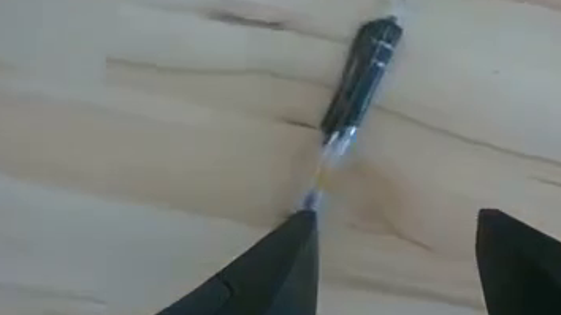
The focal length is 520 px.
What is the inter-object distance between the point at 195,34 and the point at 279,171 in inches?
2.53

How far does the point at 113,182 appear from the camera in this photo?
21.9 cm

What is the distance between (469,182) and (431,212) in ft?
0.068

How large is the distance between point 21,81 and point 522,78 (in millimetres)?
202

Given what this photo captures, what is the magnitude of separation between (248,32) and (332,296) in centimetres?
11.7

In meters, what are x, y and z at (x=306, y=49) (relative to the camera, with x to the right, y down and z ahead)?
(0.011, -0.043, 0.206)

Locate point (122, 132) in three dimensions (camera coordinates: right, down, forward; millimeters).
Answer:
(-62, -10, 215)

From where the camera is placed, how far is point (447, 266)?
0.219m

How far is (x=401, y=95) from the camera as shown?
0.680 ft

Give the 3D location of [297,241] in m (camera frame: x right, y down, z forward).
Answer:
(0.003, 0.014, 0.088)

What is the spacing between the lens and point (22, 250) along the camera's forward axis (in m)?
0.225

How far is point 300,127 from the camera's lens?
211 mm

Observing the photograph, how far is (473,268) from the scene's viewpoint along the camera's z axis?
0.218m

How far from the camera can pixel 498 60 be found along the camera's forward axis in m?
0.203

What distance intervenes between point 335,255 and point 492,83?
9.9cm

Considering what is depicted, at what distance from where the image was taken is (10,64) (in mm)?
212

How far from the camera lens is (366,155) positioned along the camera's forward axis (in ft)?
0.696

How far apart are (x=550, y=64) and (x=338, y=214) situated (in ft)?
0.361
